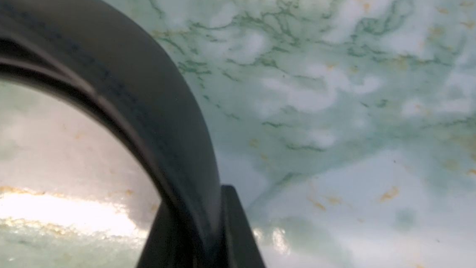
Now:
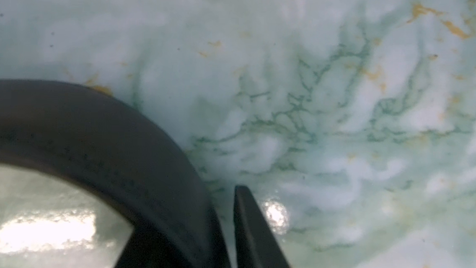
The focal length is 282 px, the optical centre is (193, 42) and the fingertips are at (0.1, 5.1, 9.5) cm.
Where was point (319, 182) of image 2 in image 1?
[297, 83]
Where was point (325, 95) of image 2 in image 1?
[311, 5]
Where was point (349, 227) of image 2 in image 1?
[322, 132]
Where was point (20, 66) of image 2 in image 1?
out of view
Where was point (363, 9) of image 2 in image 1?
out of view
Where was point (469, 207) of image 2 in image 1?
[444, 138]
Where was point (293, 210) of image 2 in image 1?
[271, 105]
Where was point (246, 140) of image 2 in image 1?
[235, 32]
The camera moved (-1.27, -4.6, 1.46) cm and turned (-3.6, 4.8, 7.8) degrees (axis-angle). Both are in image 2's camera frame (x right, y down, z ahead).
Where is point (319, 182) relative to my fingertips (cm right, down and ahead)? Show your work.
Match in image 1: (297, 83)
Lens distortion: small
With the camera's turn undone = (297, 83) rotated by (3.6, -4.8, -7.8) degrees = (274, 52)
Disparity in y = 52 - 182 = -130 px
Pixels from centre = 52 - 42 = 10 px
Depth = (focal length × move down - pixels from centre × move ahead) / disparity = (282 × (-4.6) - 10 × 1.46) / (-130) = (-1297.2 - 14.6) / (-130) = -1311.8 / (-130) = 10.1 cm
Right of the camera ≈ 4.5 cm
Down from the camera ≈ 4.7 cm
From the fingertips = (right, down, depth) - fingertips = (4.5, 4.7, 10.1) - (0.1, 5.1, 9.5) = (4.4, -0.4, 0.6) cm
Is that point where the fingertips would close? maybe
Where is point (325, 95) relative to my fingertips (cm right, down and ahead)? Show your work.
Match in image 1: (311, 5)
Lens distortion: small
With the camera's turn undone = (311, 5) rotated by (3.6, -4.8, -7.8) degrees = (278, -26)
Disparity in y = -26 - 95 = -121 px
Pixels from centre = -26 - 42 = -68 px
Depth = (focal length × move down - pixels from centre × move ahead) / disparity = (282 × (-4.6) - (-68) × 1.46) / (-121) = (-1297.2 - (-99.28)) / (-121) = -1197.92 / (-121) = 9.9 cm
Right of the camera ≈ 4.6 cm
Down from the camera ≈ 1.7 cm
From the fingertips = (right, down, depth) - fingertips = (4.6, 1.7, 9.9) - (0.1, 5.1, 9.5) = (4.5, -3.4, 0.4) cm
Is that point where the fingertips would close? no
